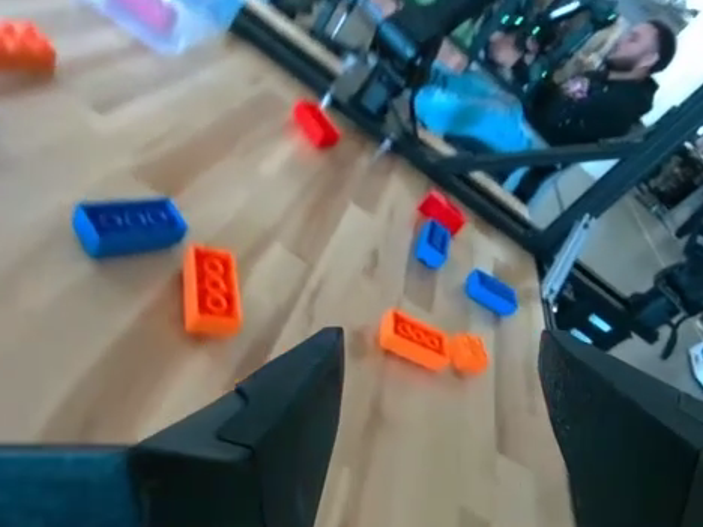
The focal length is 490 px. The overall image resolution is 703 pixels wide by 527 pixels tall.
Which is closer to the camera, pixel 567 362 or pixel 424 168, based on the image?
pixel 567 362

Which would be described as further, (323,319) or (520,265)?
(520,265)

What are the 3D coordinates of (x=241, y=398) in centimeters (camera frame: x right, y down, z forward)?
(-1.6, 2.0, 7.2)

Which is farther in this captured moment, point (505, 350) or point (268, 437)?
point (505, 350)

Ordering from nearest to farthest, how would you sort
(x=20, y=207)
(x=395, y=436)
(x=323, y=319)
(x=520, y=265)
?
(x=20, y=207) < (x=395, y=436) < (x=323, y=319) < (x=520, y=265)

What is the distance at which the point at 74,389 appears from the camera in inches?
11.14

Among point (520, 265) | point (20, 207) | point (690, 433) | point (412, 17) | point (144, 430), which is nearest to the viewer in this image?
point (690, 433)

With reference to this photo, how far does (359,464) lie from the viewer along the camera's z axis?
1.133ft

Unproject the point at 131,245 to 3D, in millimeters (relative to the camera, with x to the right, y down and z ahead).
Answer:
(-150, -12, 354)

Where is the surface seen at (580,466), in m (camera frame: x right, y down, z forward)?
(0.042, 0.037, 0.084)

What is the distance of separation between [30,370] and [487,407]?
14.40 inches

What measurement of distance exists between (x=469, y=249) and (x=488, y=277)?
0.264 feet

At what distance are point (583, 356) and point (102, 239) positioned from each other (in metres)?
0.322

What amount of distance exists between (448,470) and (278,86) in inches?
20.77

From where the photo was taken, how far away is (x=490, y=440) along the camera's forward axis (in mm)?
434

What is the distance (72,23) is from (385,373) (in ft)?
1.498

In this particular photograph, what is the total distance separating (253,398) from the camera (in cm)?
7.2

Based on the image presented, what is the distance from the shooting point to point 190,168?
18.09 inches

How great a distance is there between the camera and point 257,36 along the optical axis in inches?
28.28

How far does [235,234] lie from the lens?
43.5 cm

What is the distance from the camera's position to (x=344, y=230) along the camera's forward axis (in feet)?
1.746

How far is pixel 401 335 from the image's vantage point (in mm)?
434

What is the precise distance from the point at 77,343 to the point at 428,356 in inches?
10.74
